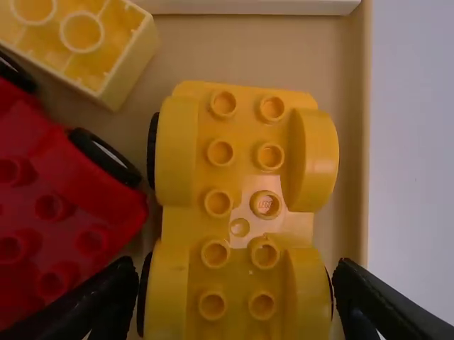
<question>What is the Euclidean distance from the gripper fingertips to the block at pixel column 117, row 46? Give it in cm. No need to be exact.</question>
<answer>8 cm</answer>
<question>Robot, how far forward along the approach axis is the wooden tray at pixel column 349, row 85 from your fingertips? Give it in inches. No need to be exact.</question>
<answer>2 in</answer>
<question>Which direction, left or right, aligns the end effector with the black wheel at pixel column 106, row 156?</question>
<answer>left</answer>
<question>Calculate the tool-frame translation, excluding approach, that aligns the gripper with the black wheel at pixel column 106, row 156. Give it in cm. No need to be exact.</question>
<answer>left: 4 cm, then up: 4 cm</answer>
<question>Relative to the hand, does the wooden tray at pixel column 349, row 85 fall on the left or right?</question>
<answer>right</answer>
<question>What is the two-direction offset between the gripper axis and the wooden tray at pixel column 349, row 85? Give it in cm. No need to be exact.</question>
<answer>right: 5 cm, then up: 5 cm</answer>
